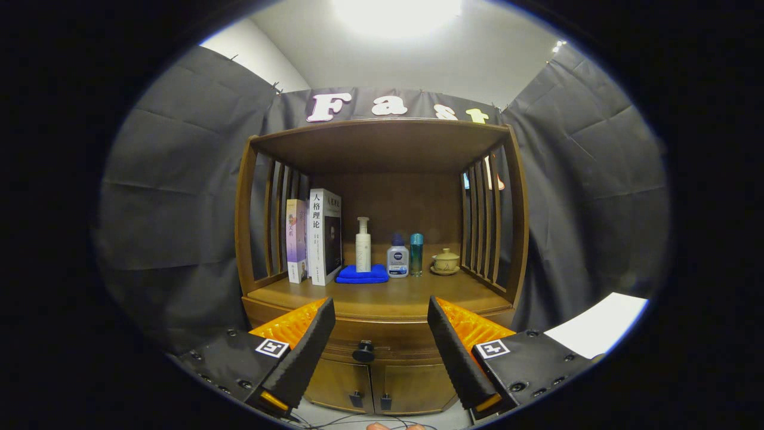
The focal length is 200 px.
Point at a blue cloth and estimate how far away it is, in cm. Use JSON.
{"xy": [348, 276], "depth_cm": 47.1}
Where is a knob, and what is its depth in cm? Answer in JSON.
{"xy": [362, 354], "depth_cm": 24.7}
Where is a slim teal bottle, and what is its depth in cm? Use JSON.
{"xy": [418, 239], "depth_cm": 53.3}
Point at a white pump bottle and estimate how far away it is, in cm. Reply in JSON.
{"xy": [362, 237], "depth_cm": 53.9}
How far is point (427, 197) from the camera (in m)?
0.642
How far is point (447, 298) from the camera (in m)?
0.364
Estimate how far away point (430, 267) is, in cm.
62.2
